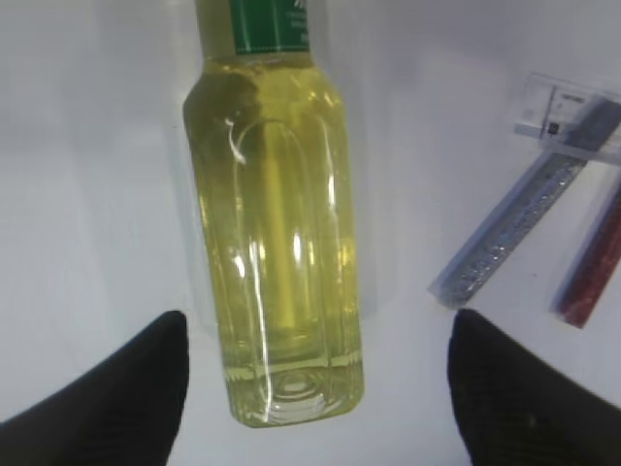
gripper has to go left to reach the bottle seen at column 274, row 234? (Y/N) Y
How far ahead, along the approach direction, is the bottle seen at column 274, row 234 from the gripper fingers? About 0.061 metres
Depth to the silver glue stick seen at column 514, row 228, please. About 0.242 metres
How far is the silver glue stick seen at column 514, row 228 laterally from where the fingertips are? Right by 0.100 metres
